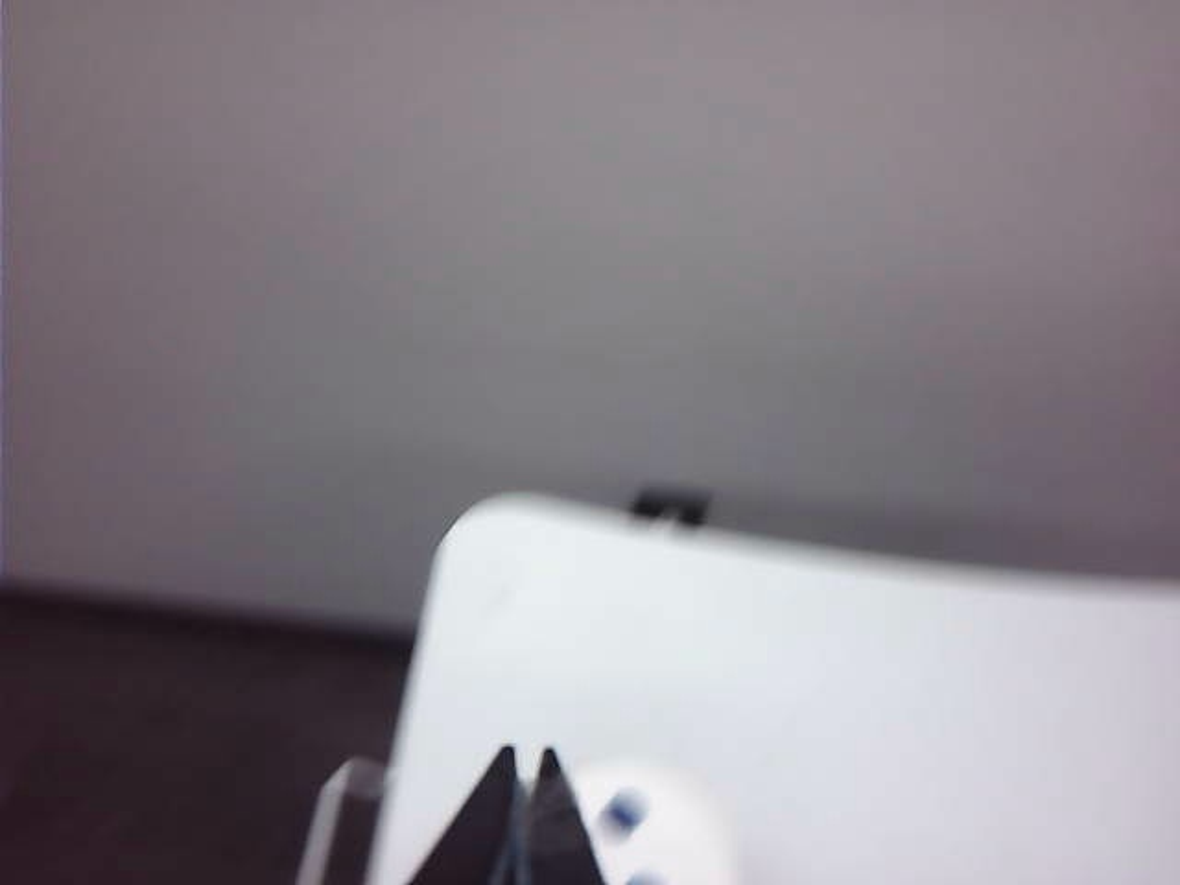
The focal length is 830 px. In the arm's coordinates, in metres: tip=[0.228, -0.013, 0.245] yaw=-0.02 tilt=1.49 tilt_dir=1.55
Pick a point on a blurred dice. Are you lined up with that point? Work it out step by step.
Blurred dice: at (655, 830)
Where the gripper would land if lowered vertically: below the image
Gap right in the image ≈ 0.056 m
Gap up in the image ≈ 0.141 m
Image right, in the arm's axes = (cos(yaw), sin(yaw)) = (cos(-0.02), sin(-0.02)) = (1.000, -0.020)
Image up, in the arm's axes = (-sin(yaw), cos(yaw)) = (0.020, 1.000)
Move = gap right * image right + gap up * image up = 0.056 * (1.000, -0.020) + 0.141 * (0.020, 1.000) = (0.059, 0.140) m
Target = tip + move = (0.228, -0.013) + (0.059, 0.140) = (0.287, 0.127) m
Length of the move = sqrt(0.059^2 + 0.140^2) = 0.152 m
Lined up (within 0.02 m)? 0.152 >= 0.02, so no
